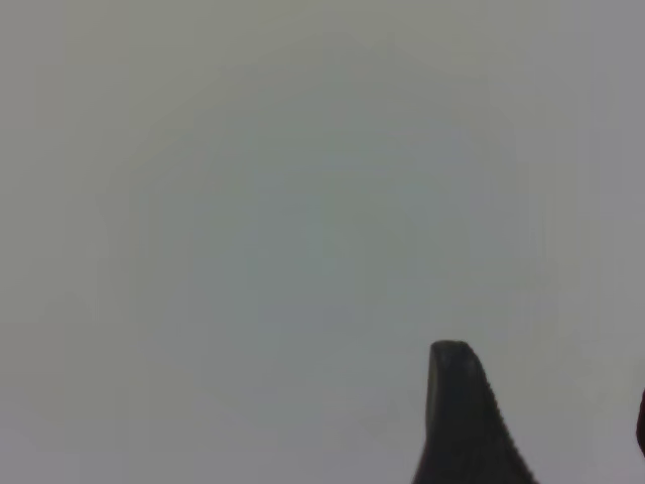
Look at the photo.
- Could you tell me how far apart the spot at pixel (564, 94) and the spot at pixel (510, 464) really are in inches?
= 11.6
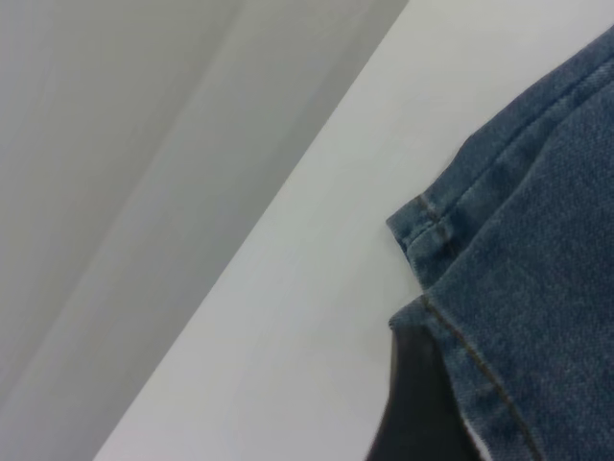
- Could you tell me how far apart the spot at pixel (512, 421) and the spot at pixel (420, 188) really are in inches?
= 3.7
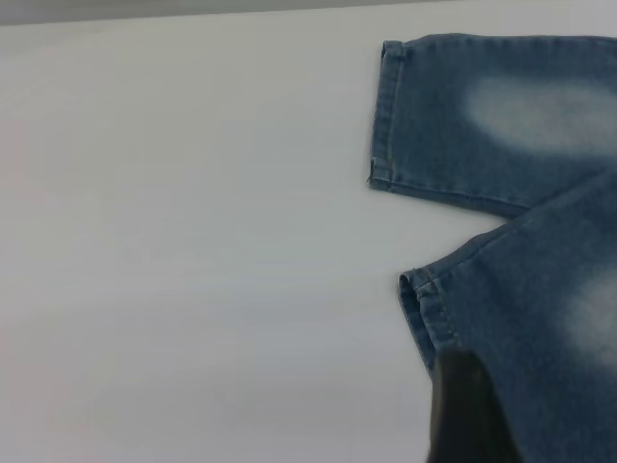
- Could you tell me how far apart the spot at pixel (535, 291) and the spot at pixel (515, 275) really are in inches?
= 0.7
